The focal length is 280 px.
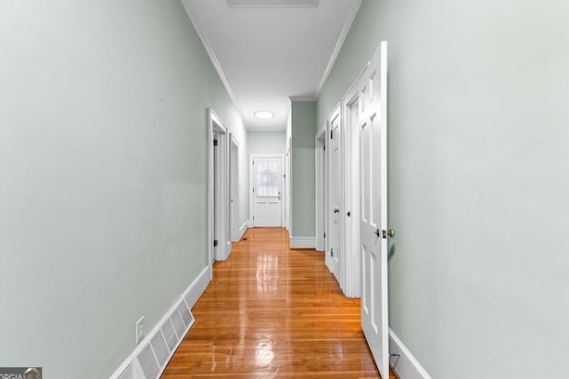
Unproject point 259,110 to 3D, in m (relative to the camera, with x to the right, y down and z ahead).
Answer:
(-0.51, -1.63, 5.87)

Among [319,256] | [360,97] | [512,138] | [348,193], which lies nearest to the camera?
[512,138]

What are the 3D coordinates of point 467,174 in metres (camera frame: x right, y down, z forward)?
(0.72, -0.06, 1.13)

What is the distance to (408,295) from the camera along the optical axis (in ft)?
5.34

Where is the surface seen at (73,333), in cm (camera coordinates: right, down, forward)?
(-86, 58, 114)

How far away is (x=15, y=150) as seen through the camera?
0.90 m

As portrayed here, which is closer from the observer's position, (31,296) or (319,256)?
(31,296)

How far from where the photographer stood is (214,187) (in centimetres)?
419

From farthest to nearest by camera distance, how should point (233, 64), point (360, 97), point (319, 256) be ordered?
point (319, 256)
point (233, 64)
point (360, 97)

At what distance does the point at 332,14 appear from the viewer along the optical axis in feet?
8.53

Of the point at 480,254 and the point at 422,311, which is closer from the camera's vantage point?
the point at 480,254

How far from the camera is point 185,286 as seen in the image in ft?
8.31

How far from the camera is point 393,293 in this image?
6.01ft

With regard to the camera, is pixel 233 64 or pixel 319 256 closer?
pixel 233 64

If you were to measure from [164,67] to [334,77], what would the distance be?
222 cm

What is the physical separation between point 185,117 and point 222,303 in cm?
181

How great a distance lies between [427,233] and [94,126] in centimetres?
165

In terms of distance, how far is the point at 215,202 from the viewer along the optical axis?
4.17m

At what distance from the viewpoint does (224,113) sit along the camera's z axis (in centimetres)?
434

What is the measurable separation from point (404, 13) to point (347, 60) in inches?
52.5

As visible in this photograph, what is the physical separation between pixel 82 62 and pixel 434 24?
1.57 metres

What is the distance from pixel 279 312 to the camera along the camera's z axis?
8.53 feet

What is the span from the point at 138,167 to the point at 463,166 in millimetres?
1662
